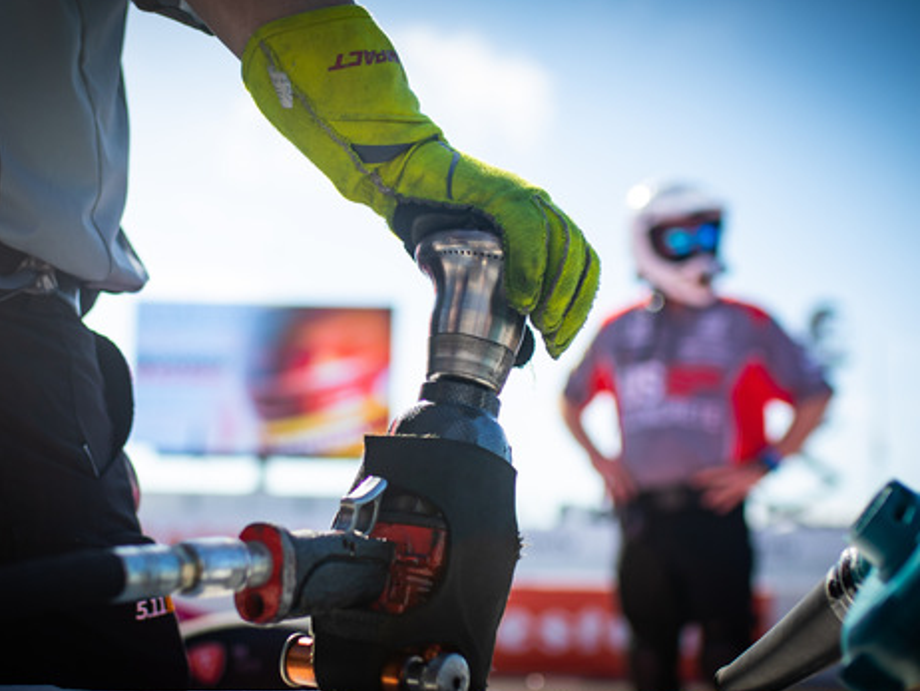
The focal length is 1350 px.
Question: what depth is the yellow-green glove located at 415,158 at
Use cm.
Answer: 82.9 centimeters from the camera.

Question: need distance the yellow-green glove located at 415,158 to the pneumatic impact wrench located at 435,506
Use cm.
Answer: Roughly 21.5 centimeters in a straight line.

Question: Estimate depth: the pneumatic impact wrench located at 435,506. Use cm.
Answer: Depth: 77.5 centimeters.

